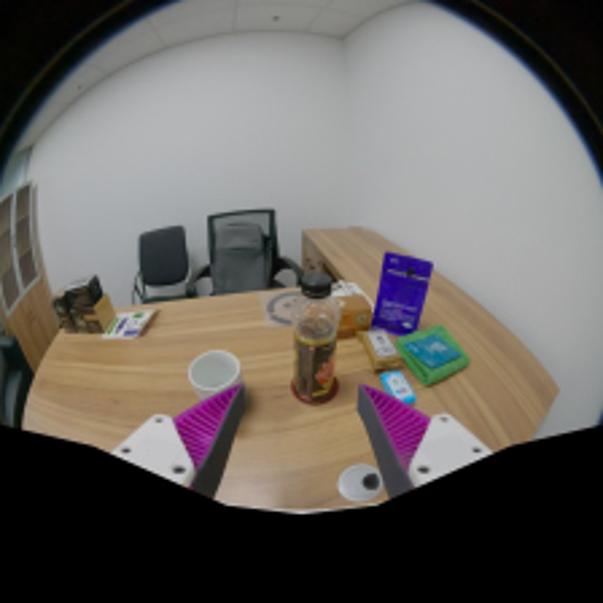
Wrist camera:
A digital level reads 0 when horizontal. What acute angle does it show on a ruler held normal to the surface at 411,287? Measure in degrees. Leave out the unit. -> 9
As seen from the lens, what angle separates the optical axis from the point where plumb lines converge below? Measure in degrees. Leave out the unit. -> 59
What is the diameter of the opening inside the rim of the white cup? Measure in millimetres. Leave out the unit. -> 77
